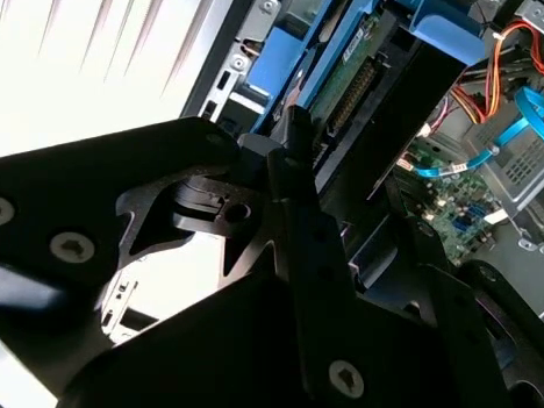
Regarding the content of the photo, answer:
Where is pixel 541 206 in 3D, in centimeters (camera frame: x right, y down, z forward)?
(26.9, 0.3, 44.0)

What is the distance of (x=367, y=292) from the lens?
130 mm

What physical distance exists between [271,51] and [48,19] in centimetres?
27.7

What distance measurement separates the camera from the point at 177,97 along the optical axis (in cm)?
46.9

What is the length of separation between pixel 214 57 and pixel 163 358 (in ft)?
0.77

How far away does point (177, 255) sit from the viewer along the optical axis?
14.63 inches

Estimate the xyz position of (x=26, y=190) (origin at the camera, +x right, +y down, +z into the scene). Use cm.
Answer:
(-4.0, -0.2, 7.7)

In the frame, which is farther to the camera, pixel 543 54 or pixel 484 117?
pixel 484 117

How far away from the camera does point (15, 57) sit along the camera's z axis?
0.46 m

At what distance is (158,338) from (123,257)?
1.23 inches

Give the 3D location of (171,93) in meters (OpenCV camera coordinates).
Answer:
(-0.101, -0.112, 0.467)

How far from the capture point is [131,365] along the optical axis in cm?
6.3

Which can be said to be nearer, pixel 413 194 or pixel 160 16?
pixel 160 16

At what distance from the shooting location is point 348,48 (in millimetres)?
151

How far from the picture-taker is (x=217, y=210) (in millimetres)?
113

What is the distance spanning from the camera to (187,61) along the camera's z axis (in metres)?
0.45

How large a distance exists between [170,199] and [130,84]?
39.4 centimetres

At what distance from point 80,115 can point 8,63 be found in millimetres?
79

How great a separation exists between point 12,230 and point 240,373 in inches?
1.55

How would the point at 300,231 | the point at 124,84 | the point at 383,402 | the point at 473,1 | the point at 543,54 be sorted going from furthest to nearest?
1. the point at 124,84
2. the point at 543,54
3. the point at 473,1
4. the point at 300,231
5. the point at 383,402

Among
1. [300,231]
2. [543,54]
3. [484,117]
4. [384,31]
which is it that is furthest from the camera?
[484,117]

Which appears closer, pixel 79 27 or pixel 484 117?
pixel 484 117

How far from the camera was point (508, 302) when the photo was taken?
109mm
